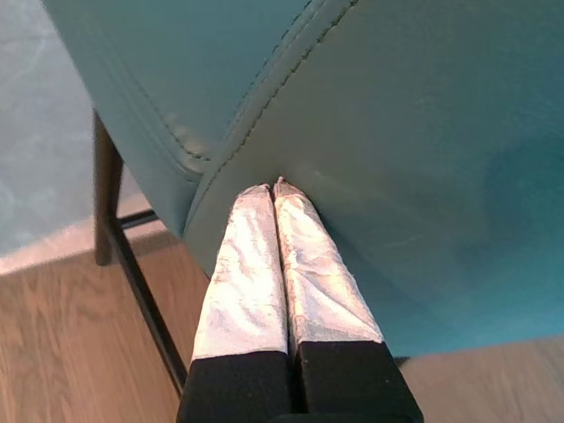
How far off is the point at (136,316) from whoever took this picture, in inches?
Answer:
29.5 inches
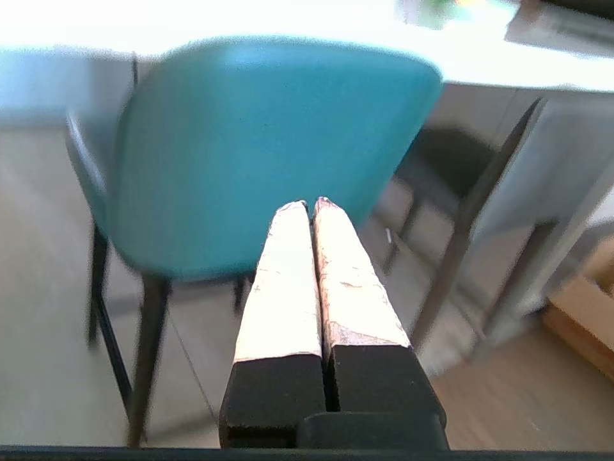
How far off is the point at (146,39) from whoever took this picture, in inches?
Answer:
12.1 inches
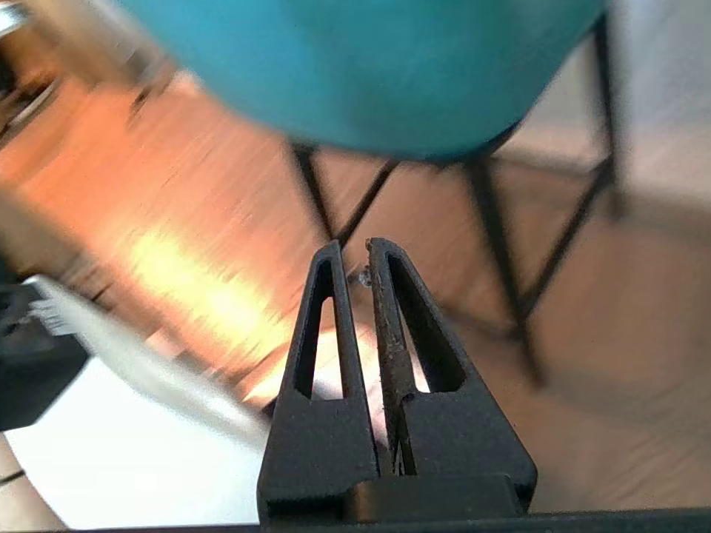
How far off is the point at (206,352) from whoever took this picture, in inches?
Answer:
44.3 inches
